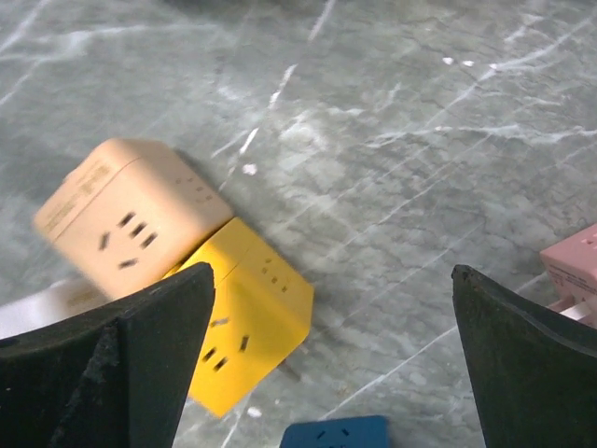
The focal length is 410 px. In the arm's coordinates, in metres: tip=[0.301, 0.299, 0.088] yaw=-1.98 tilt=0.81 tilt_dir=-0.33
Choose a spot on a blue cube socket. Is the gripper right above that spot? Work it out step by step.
Blue cube socket: pixel (360, 431)
Where the gripper would land: (349, 247)
Offset right in the image ≈ 0.008 m
Offset up in the image ≈ -0.100 m
Image right, in the arm's axes = (cos(yaw), sin(yaw)) = (cos(-1.98), sin(-1.98)) = (-0.398, -0.917)
Image up, in the arm's axes = (-sin(yaw), cos(yaw)) = (0.917, -0.398)
Move = offset right × image right + offset up × image up = 0.008 × (-0.398, -0.917) + (-0.100) × (0.917, -0.398) = (-0.095, 0.032) m
New position = tip + move = (0.301, 0.299) + (-0.095, 0.032) = (0.206, 0.331) m
Distance to move = √((-0.095)² + 0.032²) = 0.100 m
Lined up (within 0.02 m)? 0.100 ≥ 0.02, so no
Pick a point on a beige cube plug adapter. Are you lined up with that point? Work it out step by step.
Beige cube plug adapter: pixel (131, 212)
Where the gripper would land: (349, 247)
Offset right in the image ≈ -0.087 m
Offset up in the image ≈ 0.022 m
Image right, in the arm's axes = (cos(yaw), sin(yaw)) = (cos(-1.98), sin(-1.98)) = (-0.398, -0.917)
Image up, in the arm's axes = (-sin(yaw), cos(yaw)) = (0.917, -0.398)
Move = offset right × image right + offset up × image up = -0.087 × (-0.398, -0.917) + 0.022 × (0.917, -0.398) = (0.055, 0.071) m
New position = tip + move = (0.301, 0.299) + (0.055, 0.071) = (0.356, 0.370) m
Distance to move = √(0.055² + 0.071²) = 0.090 m
Lined up (within 0.02 m)? 0.090 ≥ 0.02, so no
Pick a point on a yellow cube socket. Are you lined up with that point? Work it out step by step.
Yellow cube socket: pixel (261, 319)
Where the gripper would land: (349, 247)
Offset right in the image ≈ -0.032 m
Offset up in the image ≈ -0.022 m
Image right, in the arm's axes = (cos(yaw), sin(yaw)) = (cos(-1.98), sin(-1.98)) = (-0.398, -0.917)
Image up, in the arm's axes = (-sin(yaw), cos(yaw)) = (0.917, -0.398)
Move = offset right × image right + offset up × image up = -0.032 × (-0.398, -0.917) + (-0.022) × (0.917, -0.398) = (-0.007, 0.038) m
New position = tip + move = (0.301, 0.299) + (-0.007, 0.038) = (0.294, 0.337) m
Distance to move = √((-0.007)² + 0.038²) = 0.039 m
Lined up (within 0.02 m)? 0.039 ≥ 0.02, so no
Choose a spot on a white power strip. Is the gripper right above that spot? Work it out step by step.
White power strip: pixel (71, 298)
Where the gripper would land: (349, 247)
Offset right in the image ≈ -0.130 m
Offset up in the image ≈ -0.020 m
Image right, in the arm's axes = (cos(yaw), sin(yaw)) = (cos(-1.98), sin(-1.98)) = (-0.398, -0.917)
Image up, in the arm's axes = (-sin(yaw), cos(yaw)) = (0.917, -0.398)
Move = offset right × image right + offset up × image up = -0.130 × (-0.398, -0.917) + (-0.020) × (0.917, -0.398) = (0.033, 0.127) m
New position = tip + move = (0.301, 0.299) + (0.033, 0.127) = (0.334, 0.426) m
Distance to move = √(0.033² + 0.127²) = 0.131 m
Lined up (within 0.02 m)? 0.131 ≥ 0.02, so no
